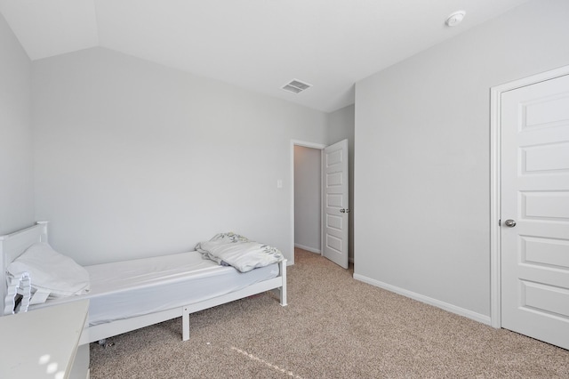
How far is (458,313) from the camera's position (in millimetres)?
2213

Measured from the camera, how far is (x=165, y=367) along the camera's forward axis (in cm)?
156

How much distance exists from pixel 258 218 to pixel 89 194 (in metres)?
1.93

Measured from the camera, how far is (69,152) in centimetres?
224

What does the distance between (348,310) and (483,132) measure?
2.03 metres

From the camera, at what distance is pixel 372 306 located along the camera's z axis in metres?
2.39

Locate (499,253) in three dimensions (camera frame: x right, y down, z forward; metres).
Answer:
(1.82, 0.54, 2.01)

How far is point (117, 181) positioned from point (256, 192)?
5.38 ft

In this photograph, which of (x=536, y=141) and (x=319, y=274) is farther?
(x=319, y=274)

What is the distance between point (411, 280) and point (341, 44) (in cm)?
257

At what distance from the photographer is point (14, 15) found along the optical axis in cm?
169

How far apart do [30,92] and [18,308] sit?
184 cm

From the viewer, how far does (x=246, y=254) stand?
221 cm

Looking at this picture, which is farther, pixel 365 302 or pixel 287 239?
pixel 287 239

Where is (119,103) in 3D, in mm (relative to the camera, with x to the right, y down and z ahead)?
(-1713, -891, 2465)

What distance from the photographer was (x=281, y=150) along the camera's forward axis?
3.66 m

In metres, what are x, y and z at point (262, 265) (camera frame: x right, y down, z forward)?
(-0.21, 0.73, 2.27)

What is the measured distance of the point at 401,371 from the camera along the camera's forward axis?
1.52 m

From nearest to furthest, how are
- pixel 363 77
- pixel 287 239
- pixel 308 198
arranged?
1. pixel 363 77
2. pixel 287 239
3. pixel 308 198

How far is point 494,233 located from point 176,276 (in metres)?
2.69

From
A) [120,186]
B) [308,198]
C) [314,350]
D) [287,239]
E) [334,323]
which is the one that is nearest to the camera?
[314,350]

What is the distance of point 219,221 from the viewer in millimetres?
3082
